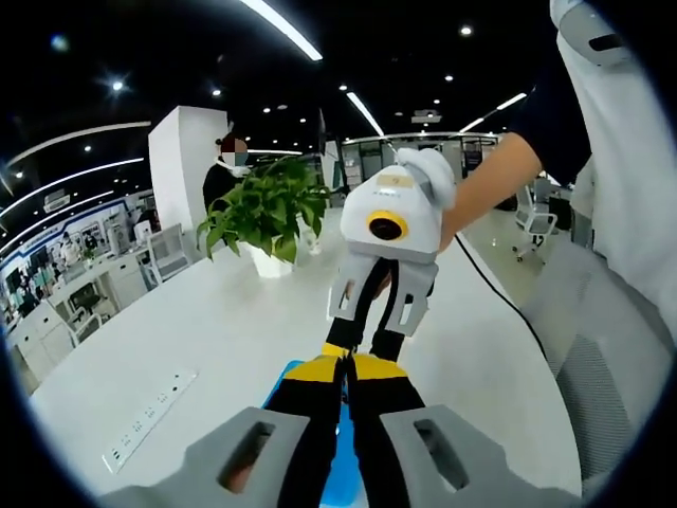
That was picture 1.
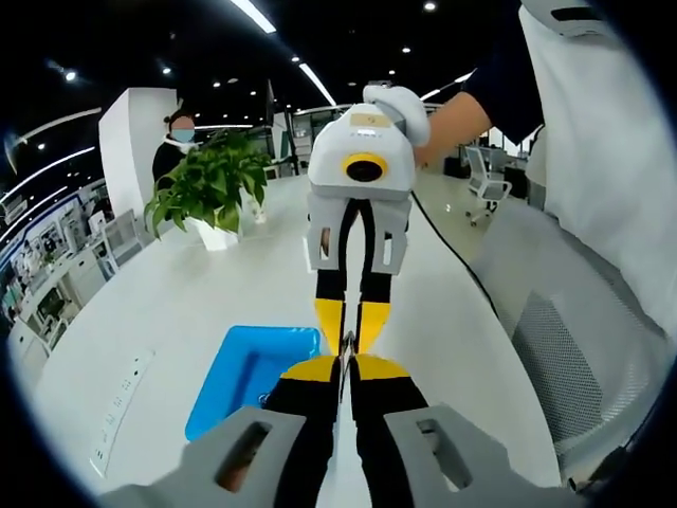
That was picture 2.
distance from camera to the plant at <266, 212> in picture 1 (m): 0.50
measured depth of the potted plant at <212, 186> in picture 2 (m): 0.46
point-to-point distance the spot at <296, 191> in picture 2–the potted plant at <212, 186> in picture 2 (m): 0.73
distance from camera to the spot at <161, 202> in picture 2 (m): 0.42
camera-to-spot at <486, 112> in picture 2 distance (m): 0.19
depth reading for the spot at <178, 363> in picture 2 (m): 0.25
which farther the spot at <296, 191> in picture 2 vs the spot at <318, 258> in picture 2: spot at <296, 191> in picture 2
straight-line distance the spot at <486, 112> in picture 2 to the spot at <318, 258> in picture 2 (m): 0.26
